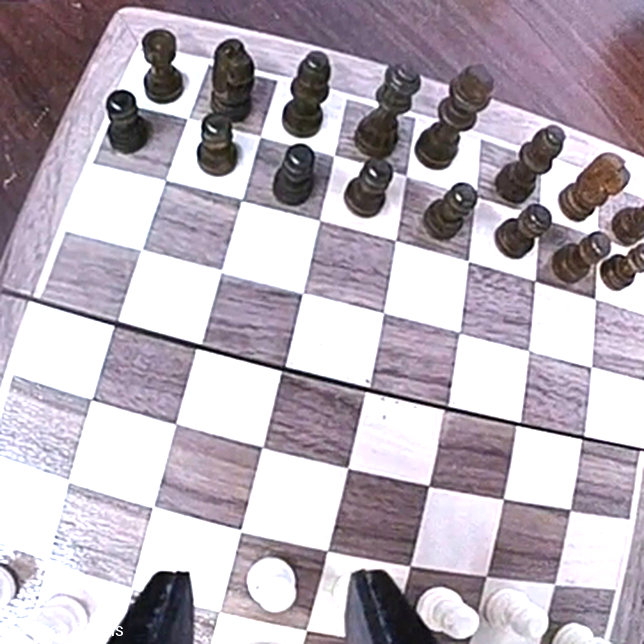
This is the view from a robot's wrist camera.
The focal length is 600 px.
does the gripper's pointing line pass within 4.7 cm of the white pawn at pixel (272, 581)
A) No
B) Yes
A) No
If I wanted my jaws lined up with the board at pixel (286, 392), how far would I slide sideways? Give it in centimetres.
right by 0.7 cm
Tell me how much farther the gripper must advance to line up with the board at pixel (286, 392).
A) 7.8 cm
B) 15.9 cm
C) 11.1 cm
C) 11.1 cm
